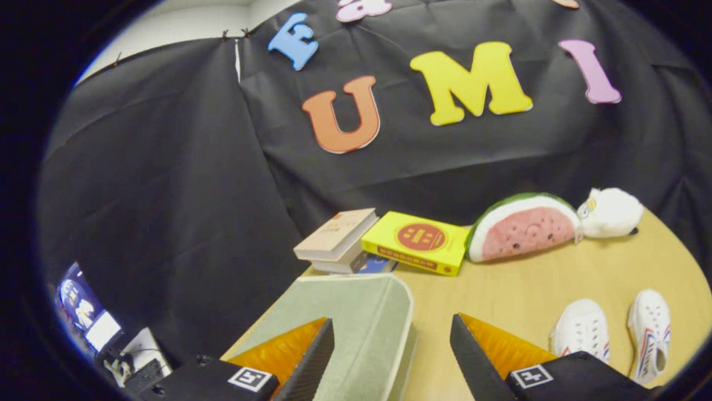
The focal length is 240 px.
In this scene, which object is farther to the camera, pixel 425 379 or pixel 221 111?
pixel 221 111

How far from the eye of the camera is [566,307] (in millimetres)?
253

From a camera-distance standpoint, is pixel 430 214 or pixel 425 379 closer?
pixel 425 379

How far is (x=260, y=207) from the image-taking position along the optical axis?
1.010 meters

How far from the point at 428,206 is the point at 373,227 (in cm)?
28.0

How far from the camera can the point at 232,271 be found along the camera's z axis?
0.859 m

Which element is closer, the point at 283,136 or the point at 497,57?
the point at 497,57

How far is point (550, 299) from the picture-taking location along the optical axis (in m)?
0.293

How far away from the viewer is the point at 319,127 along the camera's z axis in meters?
0.940

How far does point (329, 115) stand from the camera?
904 millimetres

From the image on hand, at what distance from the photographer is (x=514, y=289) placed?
1.215 feet

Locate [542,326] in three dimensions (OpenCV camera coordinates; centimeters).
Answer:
(30.1, 23.7, 24.9)

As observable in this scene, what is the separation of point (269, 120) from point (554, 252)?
1.200 m

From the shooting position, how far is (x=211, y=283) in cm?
78.5

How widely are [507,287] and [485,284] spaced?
0.055m

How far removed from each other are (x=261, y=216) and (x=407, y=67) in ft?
2.939

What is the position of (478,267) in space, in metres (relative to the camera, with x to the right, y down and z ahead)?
(0.290, 0.183, 0.498)
